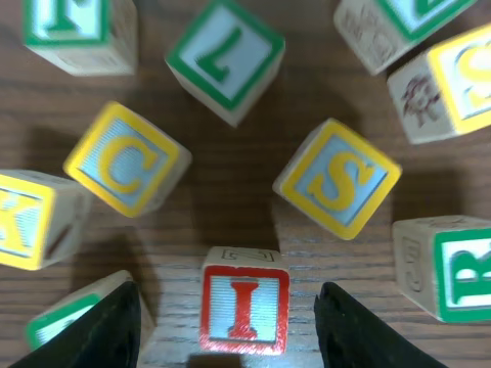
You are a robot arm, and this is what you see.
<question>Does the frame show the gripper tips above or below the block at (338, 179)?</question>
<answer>The gripper tips appear below the block at (338, 179) in the frame.</answer>
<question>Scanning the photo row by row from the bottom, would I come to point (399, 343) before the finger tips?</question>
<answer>Yes.</answer>
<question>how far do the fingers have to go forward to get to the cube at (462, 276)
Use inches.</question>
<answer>0.5 inches ahead.</answer>
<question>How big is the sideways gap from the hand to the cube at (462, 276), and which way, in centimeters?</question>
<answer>7.8 centimeters to the right, roughly.</answer>
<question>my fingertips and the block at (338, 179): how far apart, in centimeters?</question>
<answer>Approximately 5.4 centimeters.</answer>
